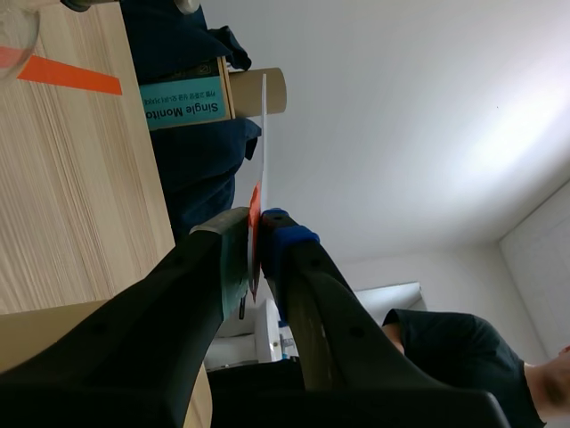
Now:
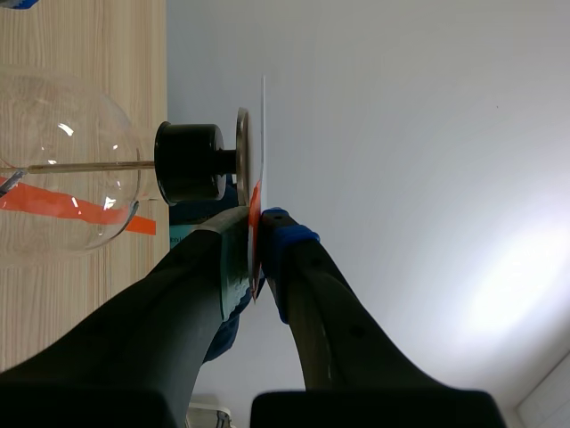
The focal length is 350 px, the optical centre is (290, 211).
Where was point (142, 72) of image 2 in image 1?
out of view
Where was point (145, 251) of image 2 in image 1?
[114, 115]
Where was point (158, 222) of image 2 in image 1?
[122, 79]
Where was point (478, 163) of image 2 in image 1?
out of view
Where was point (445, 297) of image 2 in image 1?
[444, 147]
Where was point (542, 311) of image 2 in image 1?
[539, 155]
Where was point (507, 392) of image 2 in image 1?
[491, 230]
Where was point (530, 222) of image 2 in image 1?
[547, 57]
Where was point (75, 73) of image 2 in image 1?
out of view
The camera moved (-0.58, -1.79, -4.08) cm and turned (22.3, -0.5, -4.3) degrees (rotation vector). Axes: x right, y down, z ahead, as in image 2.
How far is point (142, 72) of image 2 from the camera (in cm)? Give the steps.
In image 1: out of view, so can't triangulate
Estimated depth ≈ 45.4 cm
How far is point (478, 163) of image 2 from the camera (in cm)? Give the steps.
In image 1: out of view, so can't triangulate
Estimated depth ≈ 107.9 cm
